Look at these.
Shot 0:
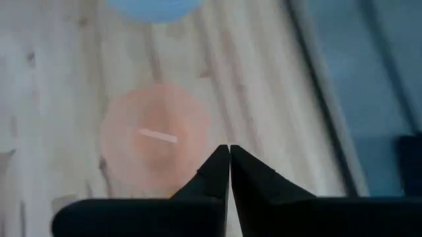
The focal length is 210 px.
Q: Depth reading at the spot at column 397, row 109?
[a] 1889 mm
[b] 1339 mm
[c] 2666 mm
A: [b]
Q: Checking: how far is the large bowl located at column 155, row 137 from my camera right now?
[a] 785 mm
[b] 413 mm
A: [b]
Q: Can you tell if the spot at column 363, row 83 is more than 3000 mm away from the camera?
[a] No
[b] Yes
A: [a]
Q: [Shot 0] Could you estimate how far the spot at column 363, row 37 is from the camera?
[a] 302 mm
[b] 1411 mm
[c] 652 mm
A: [b]
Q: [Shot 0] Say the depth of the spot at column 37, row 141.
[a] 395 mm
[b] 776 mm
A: [a]
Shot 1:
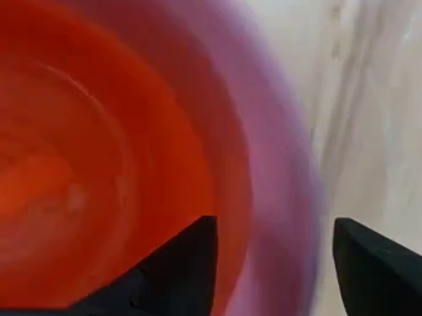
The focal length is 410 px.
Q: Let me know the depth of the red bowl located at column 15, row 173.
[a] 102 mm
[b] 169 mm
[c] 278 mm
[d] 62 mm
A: [b]
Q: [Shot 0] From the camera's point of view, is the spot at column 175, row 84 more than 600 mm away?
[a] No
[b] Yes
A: [a]
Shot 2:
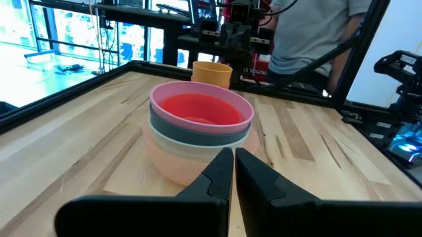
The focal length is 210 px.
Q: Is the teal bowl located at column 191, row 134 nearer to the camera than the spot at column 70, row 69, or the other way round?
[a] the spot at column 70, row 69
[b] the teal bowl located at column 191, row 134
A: [b]
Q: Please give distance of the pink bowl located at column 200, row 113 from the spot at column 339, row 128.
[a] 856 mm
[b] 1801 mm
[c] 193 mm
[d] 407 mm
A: [d]
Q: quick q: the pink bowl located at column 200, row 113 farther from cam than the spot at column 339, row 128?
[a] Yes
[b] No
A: [b]
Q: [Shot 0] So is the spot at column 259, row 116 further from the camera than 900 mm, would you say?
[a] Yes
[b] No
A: [b]
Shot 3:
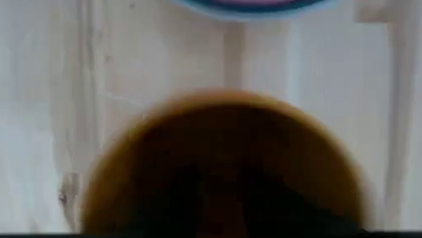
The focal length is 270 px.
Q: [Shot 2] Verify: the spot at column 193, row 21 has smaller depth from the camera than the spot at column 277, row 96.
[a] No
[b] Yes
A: [a]
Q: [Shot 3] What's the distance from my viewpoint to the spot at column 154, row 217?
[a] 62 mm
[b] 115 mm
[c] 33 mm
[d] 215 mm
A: [a]
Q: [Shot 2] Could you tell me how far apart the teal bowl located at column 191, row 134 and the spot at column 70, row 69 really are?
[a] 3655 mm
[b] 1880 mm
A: [a]
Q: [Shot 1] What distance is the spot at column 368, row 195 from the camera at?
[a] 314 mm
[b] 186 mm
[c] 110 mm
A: [b]
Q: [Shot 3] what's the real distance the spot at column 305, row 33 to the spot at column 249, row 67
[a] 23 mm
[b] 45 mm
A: [b]
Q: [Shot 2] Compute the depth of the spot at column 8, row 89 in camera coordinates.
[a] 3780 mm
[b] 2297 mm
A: [b]
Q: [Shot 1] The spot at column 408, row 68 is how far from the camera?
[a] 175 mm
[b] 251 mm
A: [a]
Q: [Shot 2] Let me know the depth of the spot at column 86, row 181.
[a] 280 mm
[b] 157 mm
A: [a]
